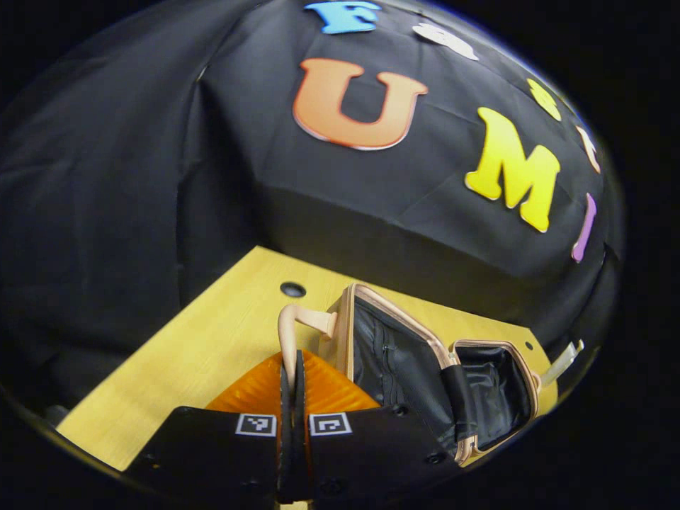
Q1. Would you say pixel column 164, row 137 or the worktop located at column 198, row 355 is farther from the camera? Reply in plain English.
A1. Pixel column 164, row 137 is the more distant one.

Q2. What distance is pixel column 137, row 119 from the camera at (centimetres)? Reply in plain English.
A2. 19.7 cm, roughly.

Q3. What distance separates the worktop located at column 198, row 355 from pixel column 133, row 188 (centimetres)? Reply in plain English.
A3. It's about 35.0 cm.

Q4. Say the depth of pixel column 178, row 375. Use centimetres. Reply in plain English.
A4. About 15.1 cm from the camera.

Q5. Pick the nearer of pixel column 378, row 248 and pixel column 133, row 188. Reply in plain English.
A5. The nearer one is pixel column 133, row 188.

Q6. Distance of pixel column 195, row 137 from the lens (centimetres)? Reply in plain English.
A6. Maybe 32.9 cm.

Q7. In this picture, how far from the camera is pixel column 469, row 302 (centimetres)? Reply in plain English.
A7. Roughly 53.0 cm.

